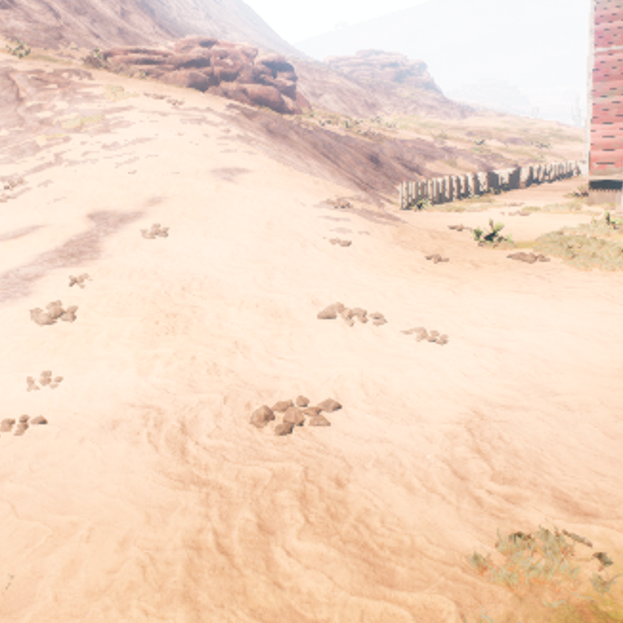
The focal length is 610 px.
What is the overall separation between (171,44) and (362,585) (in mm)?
54999

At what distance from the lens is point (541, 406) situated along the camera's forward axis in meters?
5.44

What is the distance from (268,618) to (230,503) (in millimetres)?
959

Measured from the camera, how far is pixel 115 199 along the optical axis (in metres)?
13.8

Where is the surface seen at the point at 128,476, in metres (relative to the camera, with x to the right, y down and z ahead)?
(-1.24, 1.09, 4.06)

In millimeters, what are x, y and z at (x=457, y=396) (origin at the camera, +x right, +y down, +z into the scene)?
(1211, 701, 5587)

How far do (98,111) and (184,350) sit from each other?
1620 cm

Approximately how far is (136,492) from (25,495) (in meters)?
0.72

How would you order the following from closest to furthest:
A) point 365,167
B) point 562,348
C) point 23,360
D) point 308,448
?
1. point 308,448
2. point 23,360
3. point 562,348
4. point 365,167

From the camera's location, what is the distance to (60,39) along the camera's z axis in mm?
32704

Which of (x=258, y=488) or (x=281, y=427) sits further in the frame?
(x=281, y=427)

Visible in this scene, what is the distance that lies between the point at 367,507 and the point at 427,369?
8.69 ft

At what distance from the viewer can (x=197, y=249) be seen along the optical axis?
1092cm

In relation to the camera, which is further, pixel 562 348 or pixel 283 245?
pixel 283 245

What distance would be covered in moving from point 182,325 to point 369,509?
4254mm

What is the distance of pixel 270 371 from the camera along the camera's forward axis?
6055mm

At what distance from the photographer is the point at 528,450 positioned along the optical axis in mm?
4615

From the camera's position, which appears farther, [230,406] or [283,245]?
[283,245]

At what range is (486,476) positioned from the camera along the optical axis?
4258 mm

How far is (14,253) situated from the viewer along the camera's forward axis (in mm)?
11122

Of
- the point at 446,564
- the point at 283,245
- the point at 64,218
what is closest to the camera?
the point at 446,564

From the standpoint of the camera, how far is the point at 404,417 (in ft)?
16.8

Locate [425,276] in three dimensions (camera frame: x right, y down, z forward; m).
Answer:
(1.84, -0.65, 10.67)
